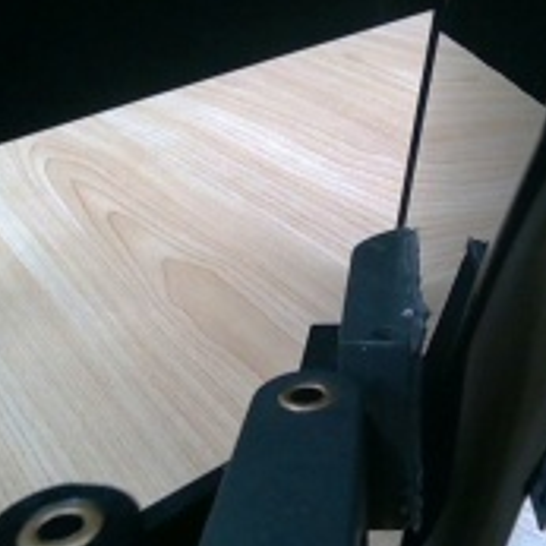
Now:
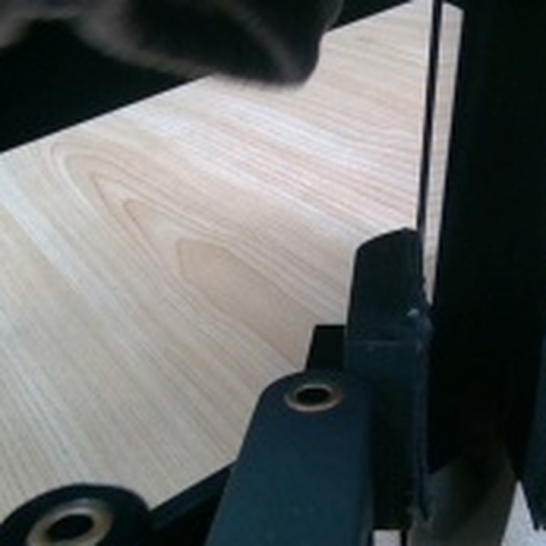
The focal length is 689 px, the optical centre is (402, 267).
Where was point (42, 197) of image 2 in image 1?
[21, 203]
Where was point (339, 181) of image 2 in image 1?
[327, 207]
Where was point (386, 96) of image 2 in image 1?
[374, 119]
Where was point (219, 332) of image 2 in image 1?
[207, 360]
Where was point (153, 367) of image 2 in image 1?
[139, 394]
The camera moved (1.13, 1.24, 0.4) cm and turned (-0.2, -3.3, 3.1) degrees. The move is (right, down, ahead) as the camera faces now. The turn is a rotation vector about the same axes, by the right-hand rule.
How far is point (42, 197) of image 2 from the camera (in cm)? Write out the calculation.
In image 1: (21, 203)
Lens distortion: small
Without the rotation = (21, 203) rotated by (0.2, 3.3, -3.1) degrees = (68, 222)
Parallax in x = 68 − 42 = 26 px
Pixels from centre = 68 − 402 = -334 px
Depth = (focal length × move right − pixels from centre × move ahead) ÷ parallax = (689 × 1.13 − (-334) × 0.4) ÷ 26 = (778.57 − (-133.6)) ÷ 26 = 912.17 ÷ 26 = 35.1 cm
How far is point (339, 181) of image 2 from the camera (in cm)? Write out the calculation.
In image 1: (327, 207)
Lens distortion: small
Without the rotation = (327, 207) rotated by (0.2, 3.3, -3.1) degrees = (364, 208)
Parallax in y = 208 − 181 = 27 px
Pixels from centre = 208 − 267 = -59 px
Depth = (focal length × move down − pixels from centre × move ahead) ÷ parallax = (689 × 1.24 − (-59) × 0.4) ÷ 27 = (854.36 − (-23.6)) ÷ 27 = 877.96 ÷ 27 = 32.5 cm
